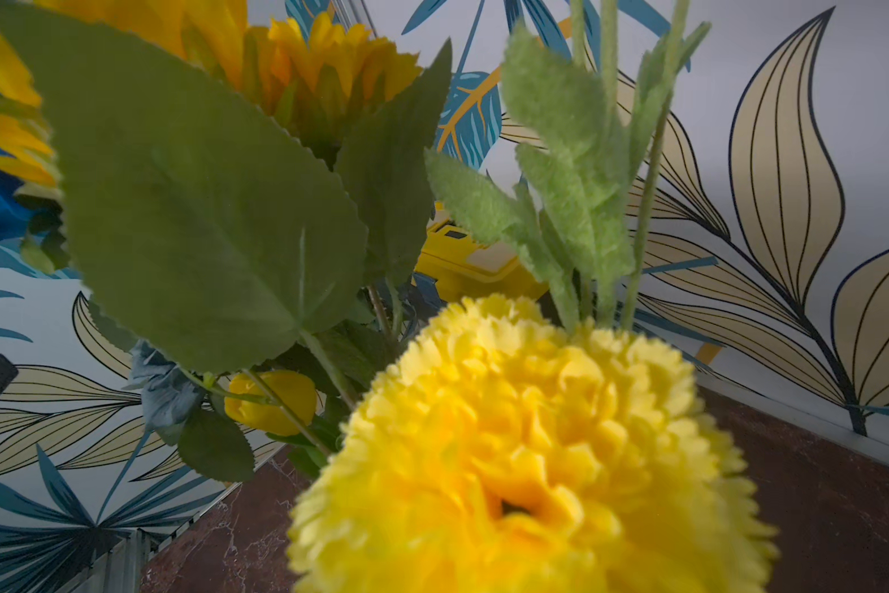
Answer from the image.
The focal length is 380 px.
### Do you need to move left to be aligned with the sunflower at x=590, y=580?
No.

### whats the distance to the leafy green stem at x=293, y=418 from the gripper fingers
The leafy green stem at x=293, y=418 is 13.9 centimetres away.

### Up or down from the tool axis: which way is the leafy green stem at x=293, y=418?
Go down.

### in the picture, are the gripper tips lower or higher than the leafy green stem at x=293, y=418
The gripper tips are lower in the picture.

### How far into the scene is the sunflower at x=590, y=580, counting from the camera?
4.8 centimetres, roughly.

